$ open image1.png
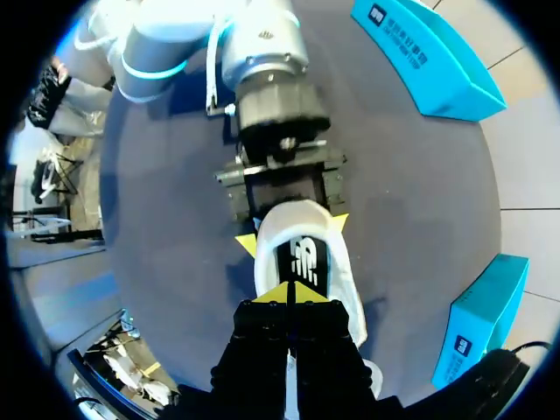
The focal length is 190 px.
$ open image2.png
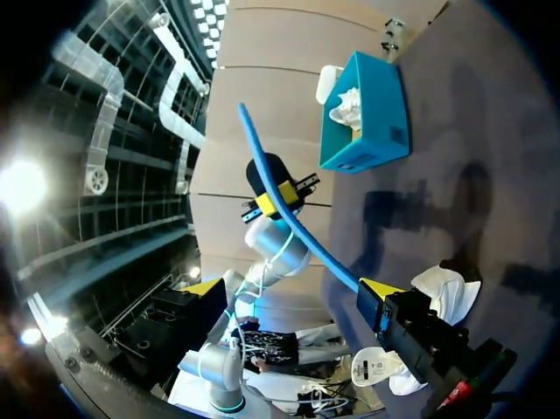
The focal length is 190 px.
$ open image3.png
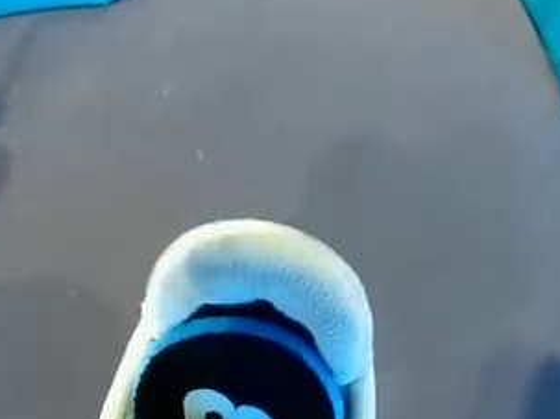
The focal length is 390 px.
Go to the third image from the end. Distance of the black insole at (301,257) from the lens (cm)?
about 19.4 cm
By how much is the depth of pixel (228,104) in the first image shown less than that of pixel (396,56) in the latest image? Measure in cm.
4.3 cm
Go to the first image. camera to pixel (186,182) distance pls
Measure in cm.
about 22.2 cm
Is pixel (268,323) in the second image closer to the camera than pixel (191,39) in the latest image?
no
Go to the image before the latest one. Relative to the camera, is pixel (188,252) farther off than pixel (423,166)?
yes
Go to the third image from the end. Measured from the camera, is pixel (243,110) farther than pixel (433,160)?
no
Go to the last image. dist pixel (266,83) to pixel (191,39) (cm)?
about 7.1 cm
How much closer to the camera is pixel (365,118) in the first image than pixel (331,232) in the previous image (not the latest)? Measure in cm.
66.9 cm
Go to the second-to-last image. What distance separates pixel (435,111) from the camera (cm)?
about 25.7 cm
